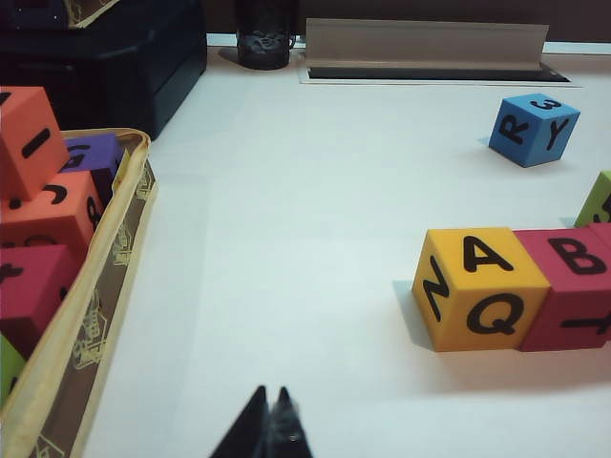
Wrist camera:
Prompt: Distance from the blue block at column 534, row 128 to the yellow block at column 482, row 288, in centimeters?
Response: 25 cm

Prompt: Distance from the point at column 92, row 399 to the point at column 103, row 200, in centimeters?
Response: 14 cm

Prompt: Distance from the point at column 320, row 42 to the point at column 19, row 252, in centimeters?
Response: 54 cm

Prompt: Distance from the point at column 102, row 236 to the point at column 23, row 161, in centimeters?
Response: 6 cm

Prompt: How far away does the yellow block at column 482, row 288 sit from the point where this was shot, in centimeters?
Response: 22 cm

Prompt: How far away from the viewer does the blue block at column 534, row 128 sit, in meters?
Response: 0.40 m

